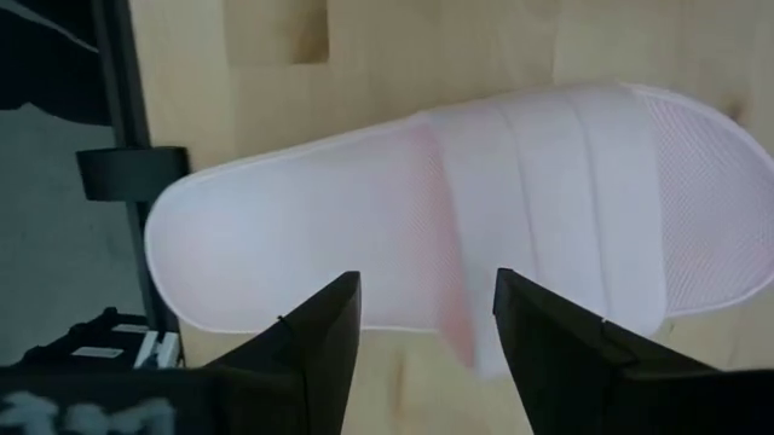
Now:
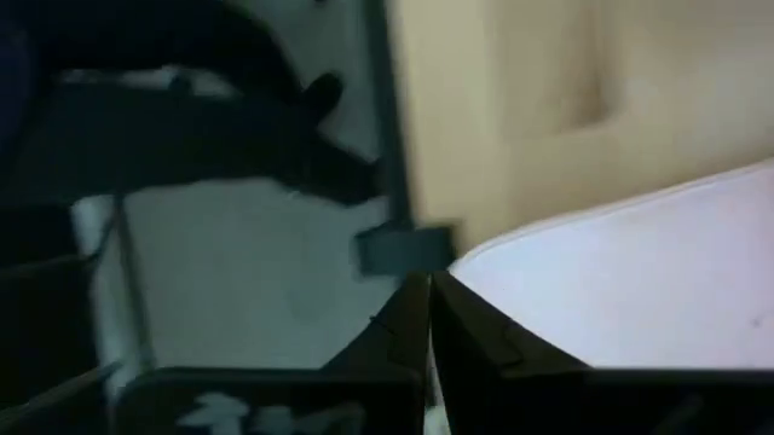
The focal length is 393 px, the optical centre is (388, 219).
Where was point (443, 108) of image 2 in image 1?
[168, 22]
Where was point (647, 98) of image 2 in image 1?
[351, 45]
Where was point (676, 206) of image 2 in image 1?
[352, 145]
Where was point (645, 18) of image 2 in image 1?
out of view
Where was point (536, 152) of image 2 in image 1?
[259, 84]
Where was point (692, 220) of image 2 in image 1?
[363, 159]
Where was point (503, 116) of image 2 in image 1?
[229, 41]
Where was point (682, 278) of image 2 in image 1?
[354, 209]
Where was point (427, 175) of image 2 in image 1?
[155, 95]
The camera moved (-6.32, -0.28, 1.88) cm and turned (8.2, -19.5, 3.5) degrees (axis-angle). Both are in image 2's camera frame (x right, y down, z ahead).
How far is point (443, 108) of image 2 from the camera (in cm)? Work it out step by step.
Match in image 1: (168, 22)
Lens distortion: small
Without the rotation = (168, 22) rotated by (-8.2, 19.5, -3.5) degrees = (319, 114)
Disparity in x = 319 − 443 = -124 px
Pixels from centre = 319 − 388 = -69 px
Depth = (focal length × move right − pixels from centre × move ahead) / disparity = (393 × (-6.32) − (-69) × 1.88) / (-124) = (-2483.76 − (-129.72)) / (-124) = -2354.04 / (-124) = 19.0 cm
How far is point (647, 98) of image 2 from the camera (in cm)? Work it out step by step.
Match in image 1: (351, 45)
Lens distortion: small
Without the rotation = (351, 45) rotated by (-8.2, 19.5, -3.5) degrees = (477, 105)
Disparity in x = 477 − 647 = -170 px
Pixels from centre = 477 − 388 = 89 px
Depth = (focal length × move right − pixels from centre × move ahead) / disparity = (393 × (-6.32) − 89 × 1.88) / (-170) = (-2483.76 − 167.32) / (-170) = -2651.08 / (-170) = 15.6 cm
